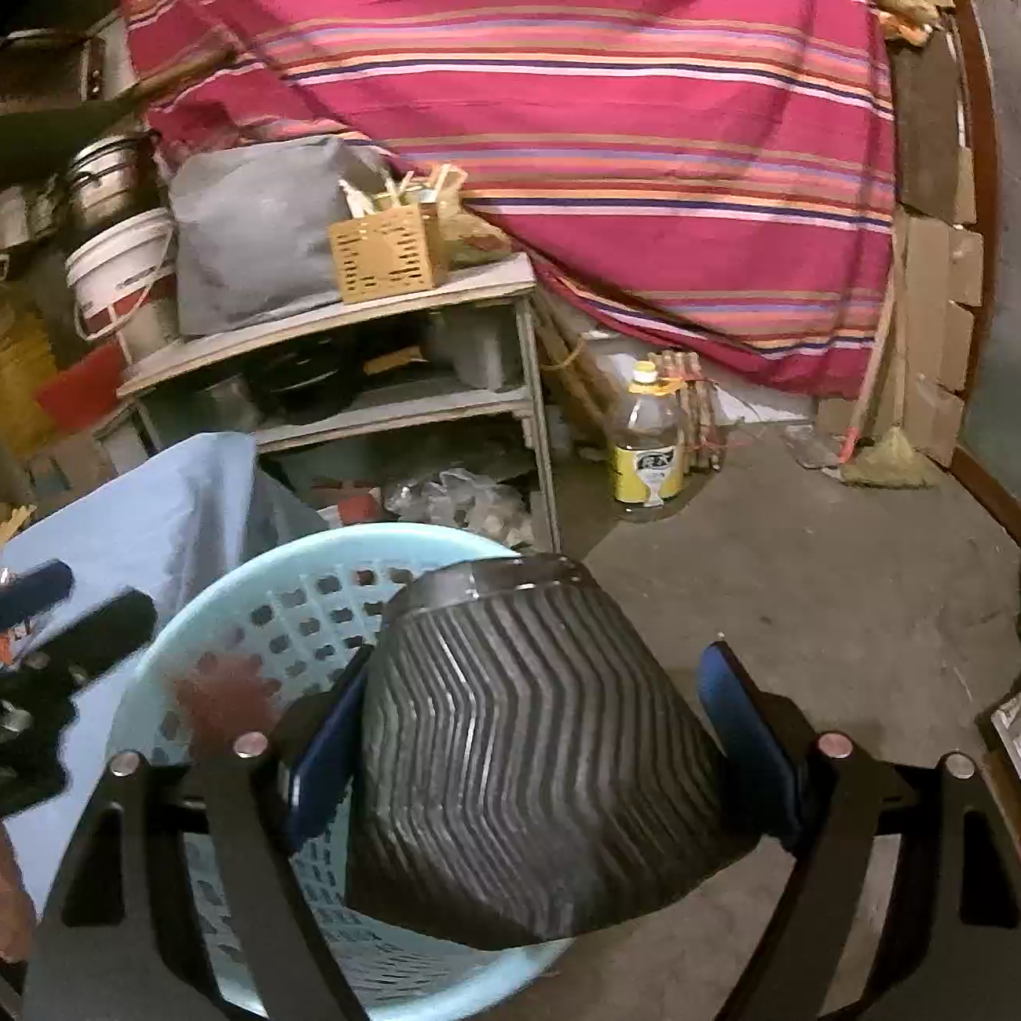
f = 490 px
> How wide does the bottle at pixel (649, 423) measure?
15.7 centimetres
> Say how far the bottle at pixel (649, 423) is from the basket at pixel (388, 253).
59.3 centimetres
> Who's closer to the camera, the basket at pixel (388, 253) or the bottle at pixel (649, 423)?
The basket
